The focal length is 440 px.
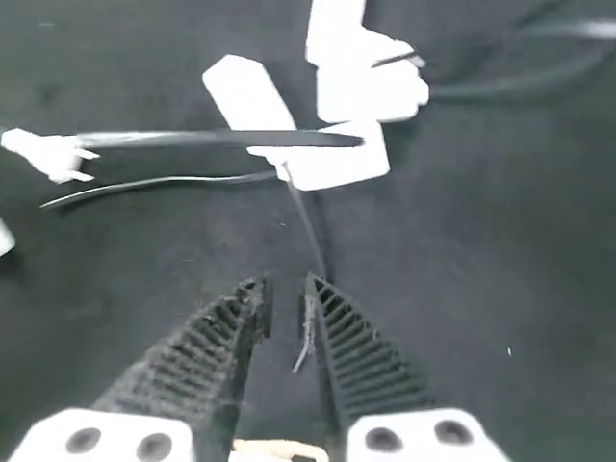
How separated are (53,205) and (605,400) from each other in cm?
34.8

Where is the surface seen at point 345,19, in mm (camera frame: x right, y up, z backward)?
(22, 104, -224)

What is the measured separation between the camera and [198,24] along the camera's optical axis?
24.4 centimetres

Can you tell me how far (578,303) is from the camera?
0.851ft

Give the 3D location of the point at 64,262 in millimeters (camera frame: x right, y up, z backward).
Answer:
(-138, -22, -254)

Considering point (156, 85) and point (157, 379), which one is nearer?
point (157, 379)

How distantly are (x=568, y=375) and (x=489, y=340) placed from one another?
5.4cm

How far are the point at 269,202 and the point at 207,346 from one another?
0.160 meters

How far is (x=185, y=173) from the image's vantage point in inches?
9.86

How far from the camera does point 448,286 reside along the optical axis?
25.8 centimetres

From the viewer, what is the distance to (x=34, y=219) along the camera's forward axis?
0.827 ft

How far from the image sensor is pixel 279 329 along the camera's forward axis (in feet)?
0.849

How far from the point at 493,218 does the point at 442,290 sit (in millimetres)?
51

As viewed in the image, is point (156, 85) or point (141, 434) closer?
point (141, 434)

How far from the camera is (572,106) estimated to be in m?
0.250

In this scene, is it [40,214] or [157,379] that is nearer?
[157,379]

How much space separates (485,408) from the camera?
10.45 inches

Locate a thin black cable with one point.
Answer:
[306, 226]
